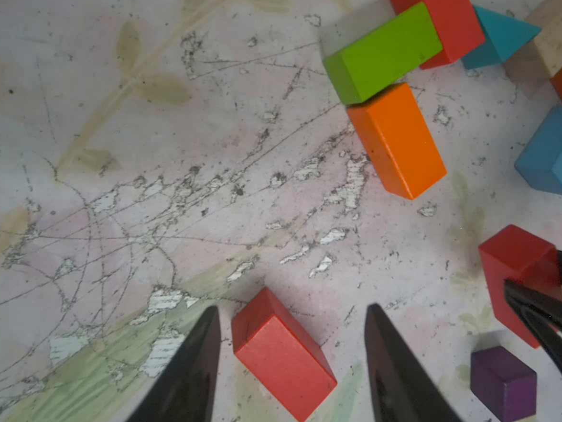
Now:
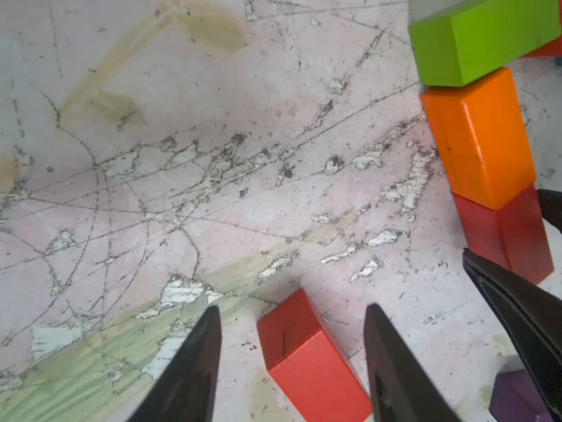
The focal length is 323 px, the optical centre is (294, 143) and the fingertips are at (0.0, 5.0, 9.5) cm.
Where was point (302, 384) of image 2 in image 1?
[276, 373]
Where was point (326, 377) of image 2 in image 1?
[296, 365]
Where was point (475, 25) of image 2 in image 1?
[362, 55]
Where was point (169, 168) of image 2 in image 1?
[143, 200]
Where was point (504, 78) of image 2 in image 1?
[401, 90]
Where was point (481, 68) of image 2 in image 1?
[376, 86]
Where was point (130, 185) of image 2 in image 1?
[113, 217]
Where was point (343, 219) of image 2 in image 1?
[293, 224]
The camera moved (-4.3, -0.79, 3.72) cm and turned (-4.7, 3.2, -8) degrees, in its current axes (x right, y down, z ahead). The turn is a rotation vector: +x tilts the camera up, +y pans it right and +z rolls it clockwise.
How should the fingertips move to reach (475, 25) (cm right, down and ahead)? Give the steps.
Match in image 1: (362, 55)
Lens distortion: small
With the camera's turn undone = (362, 55) rotated by (4.7, -3.2, 8) degrees = (358, 36)
Shift in x = 358 - 475 = -117 px
Pixels from centre = 358 - 294 = 64 px
Depth = (focal length × move right - pixels from centre × move ahead) / shift = (323 × (-4.3) - 64 × 3.72) / (-117) = (-1388.9 - 238.08) / (-117) = -1626.98 / (-117) = 13.9 cm
Right of the camera ≈ 7.8 cm
Down from the camera ≈ -4.8 cm
Offset = (right, down, depth) - fingertips = (7.8, -4.8, 13.9) - (0.0, 5.0, 9.5) = (7.8, -9.8, 4.4) cm
Between the fingers? no
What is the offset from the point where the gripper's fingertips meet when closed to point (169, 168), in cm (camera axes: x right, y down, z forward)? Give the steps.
Match in image 1: (143, 200)
Lens distortion: small
With the camera's turn undone = (143, 200) rotated by (4.7, -3.2, 8) degrees = (117, 151)
Shift in x = 117 - 169 = -52 px
Pixels from centre = 117 - 294 = -177 px
Depth = (focal length × move right - pixels from centre × move ahead) / shift = (323 × (-4.3) - (-177) × 3.72) / (-52) = (-1388.9 - (-658.44)) / (-52) = -730.46 / (-52) = 14.0 cm
Right of the camera = (x - centre x) × depth / focal length = (169 - 294) × 14.0 / 323 = -5.4 cm
Down from the camera = (y - centre y) × depth / focal length = (168 - 143) × 14.0 / 323 = 1.1 cm
Offset = (right, down, depth) - fingertips = (-5.4, 1.1, 14.0) - (0.0, 5.0, 9.5) = (-5.4, -3.9, 4.5) cm
Between the fingers? no
